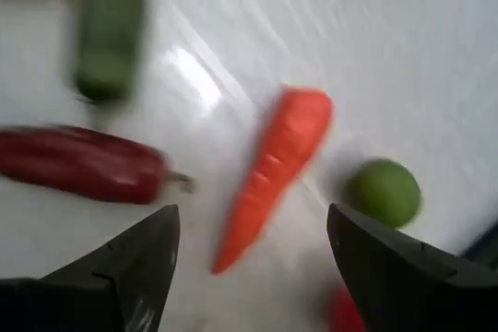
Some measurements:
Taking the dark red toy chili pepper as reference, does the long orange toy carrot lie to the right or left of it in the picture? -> Right.
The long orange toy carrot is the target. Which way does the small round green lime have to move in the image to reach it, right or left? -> Left.
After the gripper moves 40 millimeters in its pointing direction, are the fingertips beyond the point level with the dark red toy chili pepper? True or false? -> False.
